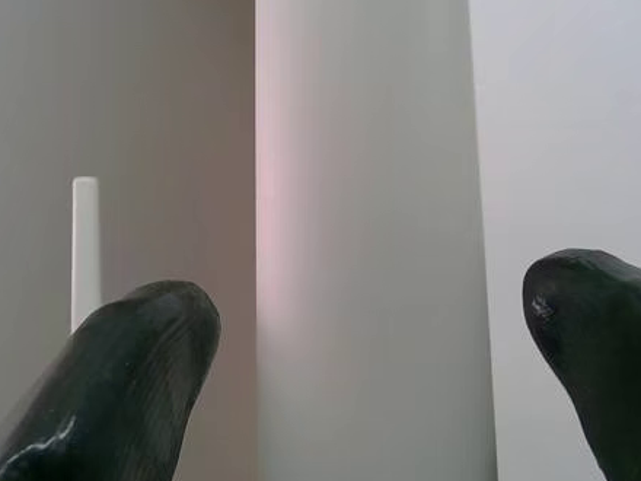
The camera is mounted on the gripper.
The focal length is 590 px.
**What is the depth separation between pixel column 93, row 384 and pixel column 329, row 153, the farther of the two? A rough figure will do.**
3 centimetres.

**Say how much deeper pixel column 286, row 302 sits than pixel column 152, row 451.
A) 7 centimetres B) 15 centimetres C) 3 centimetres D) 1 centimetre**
C

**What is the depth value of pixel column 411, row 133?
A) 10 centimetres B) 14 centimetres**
A

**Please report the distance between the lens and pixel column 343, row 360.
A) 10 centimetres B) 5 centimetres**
A

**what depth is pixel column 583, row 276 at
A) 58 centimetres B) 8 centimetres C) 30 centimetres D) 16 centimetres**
B

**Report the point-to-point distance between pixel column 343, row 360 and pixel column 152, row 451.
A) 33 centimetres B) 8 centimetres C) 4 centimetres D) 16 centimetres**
C

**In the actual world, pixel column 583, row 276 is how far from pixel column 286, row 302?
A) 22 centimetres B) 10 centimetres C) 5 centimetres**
C

